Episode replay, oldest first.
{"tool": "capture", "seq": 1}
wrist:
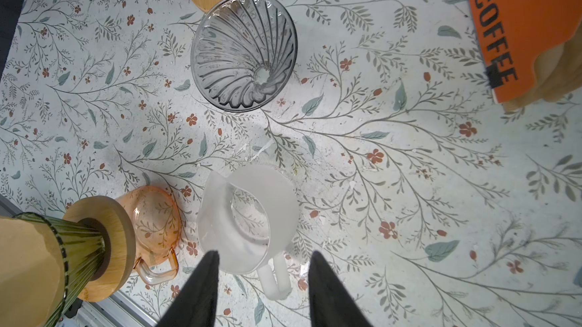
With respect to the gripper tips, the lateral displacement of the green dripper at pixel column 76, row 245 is 160mm to the left.
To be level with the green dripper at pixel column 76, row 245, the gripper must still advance 72mm.
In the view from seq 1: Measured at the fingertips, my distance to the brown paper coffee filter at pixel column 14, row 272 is 184mm.
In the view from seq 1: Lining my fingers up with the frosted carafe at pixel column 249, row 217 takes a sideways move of 17mm to the left.
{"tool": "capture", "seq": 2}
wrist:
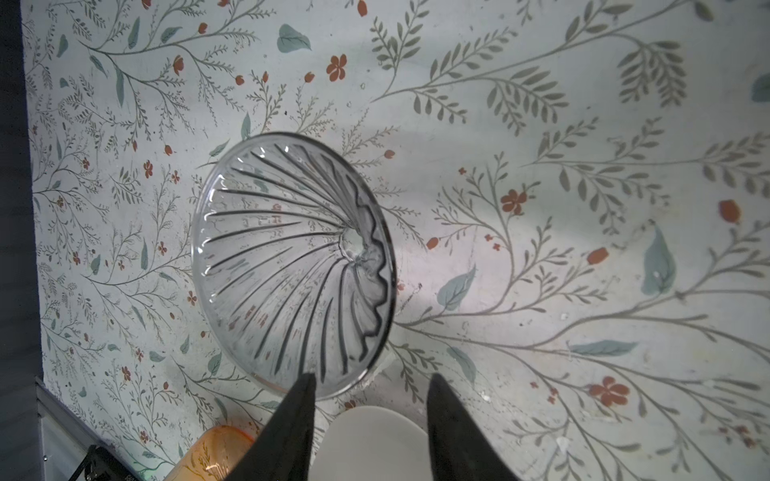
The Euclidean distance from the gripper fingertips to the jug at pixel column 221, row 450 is 257mm.
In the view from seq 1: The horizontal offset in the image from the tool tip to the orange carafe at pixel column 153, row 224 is 161mm to the left.
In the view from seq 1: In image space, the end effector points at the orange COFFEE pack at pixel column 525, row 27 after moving up.
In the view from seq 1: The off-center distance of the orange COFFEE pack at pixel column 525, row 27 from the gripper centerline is 213mm to the right.
